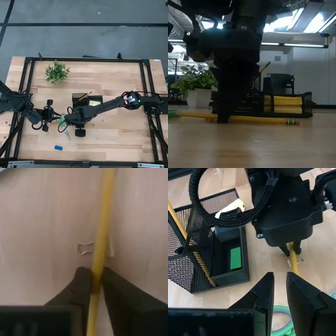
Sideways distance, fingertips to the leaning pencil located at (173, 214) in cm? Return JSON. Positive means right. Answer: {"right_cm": -14.6}
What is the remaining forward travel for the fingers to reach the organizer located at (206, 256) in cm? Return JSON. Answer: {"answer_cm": 11.7}
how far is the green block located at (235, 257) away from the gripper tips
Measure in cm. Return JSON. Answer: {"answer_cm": 16.7}
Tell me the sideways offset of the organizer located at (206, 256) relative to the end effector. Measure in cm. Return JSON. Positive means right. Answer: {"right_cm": -9.8}
